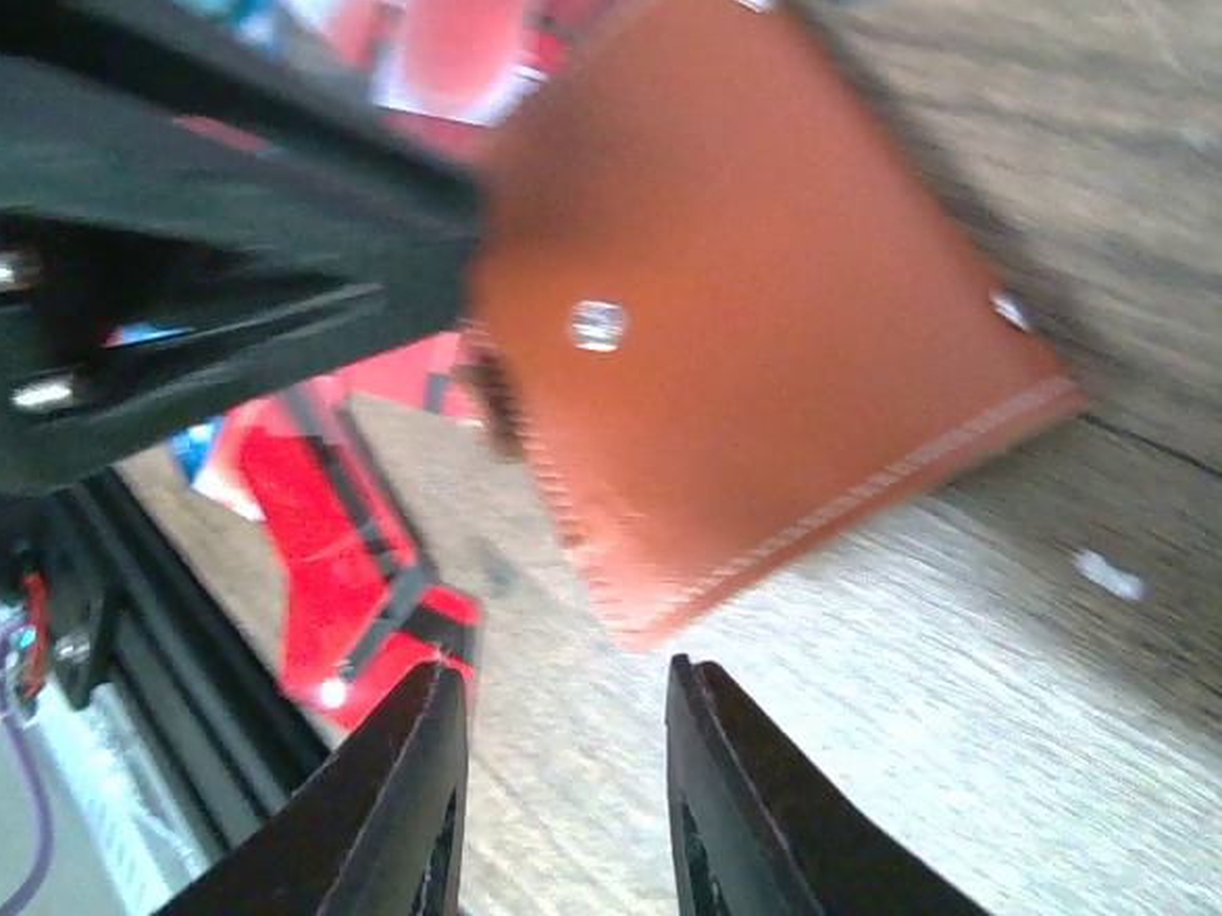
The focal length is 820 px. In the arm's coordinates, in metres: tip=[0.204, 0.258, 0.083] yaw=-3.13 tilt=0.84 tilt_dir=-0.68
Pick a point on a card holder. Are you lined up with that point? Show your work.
Card holder: pixel (744, 338)
Where the gripper would land, going straight down: (814, 623)
Gap right in the picture ≈ -0.001 m
Gap up in the picture ≈ 0.050 m
Picture right, in the arm's axes = (cos(yaw), sin(yaw)) = (cos(-3.13), sin(-3.13)) = (-1.000, -0.012)
Picture up, in the arm's axes = (-sin(yaw), cos(yaw)) = (0.012, -1.000)
Move = gap right × picture right + gap up × picture up = -0.001 × (-1.000, -0.012) + 0.050 × (0.012, -1.000) = (0.002, -0.050) m
New position = tip + move = (0.204, 0.258) + (0.002, -0.050) = (0.206, 0.208) m
Length of the move = √(0.002² + (-0.050)²) = 0.050 m
Lined up (within 0.02 m)? 0.050 ≥ 0.02, so no
